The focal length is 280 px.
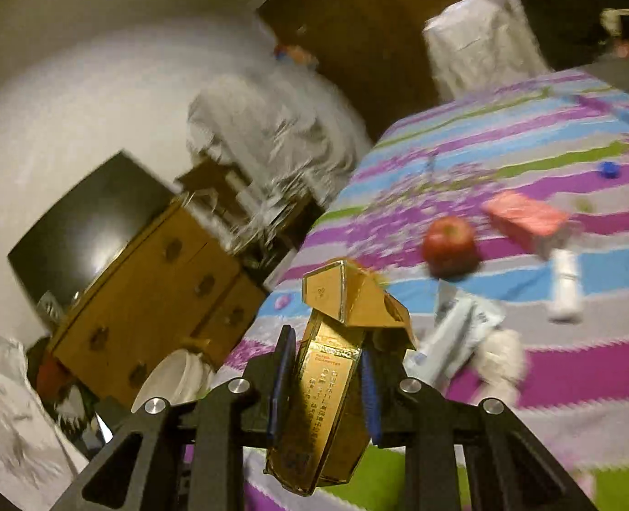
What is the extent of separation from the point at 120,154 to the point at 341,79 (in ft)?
6.720

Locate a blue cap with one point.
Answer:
[609, 170]

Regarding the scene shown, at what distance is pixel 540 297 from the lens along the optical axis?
21.0 centimetres

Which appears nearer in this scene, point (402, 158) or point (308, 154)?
point (402, 158)

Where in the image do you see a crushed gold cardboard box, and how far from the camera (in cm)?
[332,388], 9.0 cm

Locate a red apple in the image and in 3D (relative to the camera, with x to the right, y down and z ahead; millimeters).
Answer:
(450, 242), at (156, -15, 295)

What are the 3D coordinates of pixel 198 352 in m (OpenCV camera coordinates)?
(-0.238, 0.196, 0.513)

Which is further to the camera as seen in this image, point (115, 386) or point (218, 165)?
point (218, 165)

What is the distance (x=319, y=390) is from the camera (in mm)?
90

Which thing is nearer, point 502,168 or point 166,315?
point 502,168

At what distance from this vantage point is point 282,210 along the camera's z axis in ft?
4.708

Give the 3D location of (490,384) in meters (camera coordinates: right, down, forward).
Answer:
(0.129, 0.094, 0.160)

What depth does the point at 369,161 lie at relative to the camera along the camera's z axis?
0.887 metres

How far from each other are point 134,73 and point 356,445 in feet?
7.067

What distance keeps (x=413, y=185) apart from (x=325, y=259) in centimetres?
24.8

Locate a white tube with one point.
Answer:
[567,288]

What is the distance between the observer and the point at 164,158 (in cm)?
141.1

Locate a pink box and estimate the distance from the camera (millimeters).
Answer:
(526, 217), 265 millimeters

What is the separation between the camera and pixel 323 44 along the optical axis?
2.127 m

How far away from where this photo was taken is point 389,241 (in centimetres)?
45.8

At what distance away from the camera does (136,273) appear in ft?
2.867

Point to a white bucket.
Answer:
(174,381)

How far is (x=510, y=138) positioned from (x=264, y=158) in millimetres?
1283
